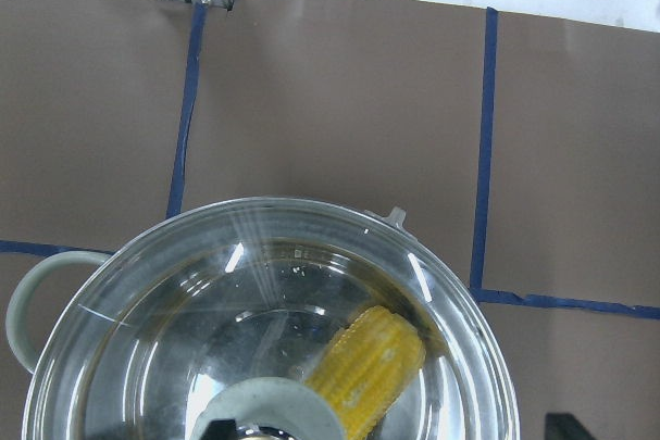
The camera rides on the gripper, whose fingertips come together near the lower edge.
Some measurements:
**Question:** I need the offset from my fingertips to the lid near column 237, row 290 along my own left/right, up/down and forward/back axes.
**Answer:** Estimate: 8.9 cm to the left, 0.6 cm up and 18.6 cm forward.

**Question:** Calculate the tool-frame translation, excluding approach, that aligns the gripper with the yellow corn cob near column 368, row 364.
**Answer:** The alignment correction needed for the yellow corn cob near column 368, row 364 in the end effector's frame is 0.2 cm to the left and 2.8 cm down.

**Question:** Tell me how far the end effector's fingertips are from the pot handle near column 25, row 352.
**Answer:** The fingertips are 20.7 cm from the pot handle near column 25, row 352.

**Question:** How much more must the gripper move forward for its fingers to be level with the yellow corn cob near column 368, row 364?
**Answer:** 13.5 cm.

